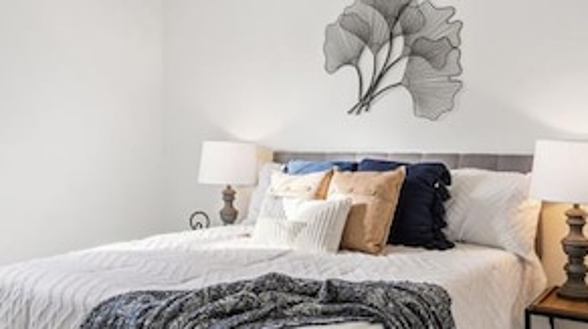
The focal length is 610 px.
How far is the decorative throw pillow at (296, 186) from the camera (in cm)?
320.5
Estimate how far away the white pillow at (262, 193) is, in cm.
377.2
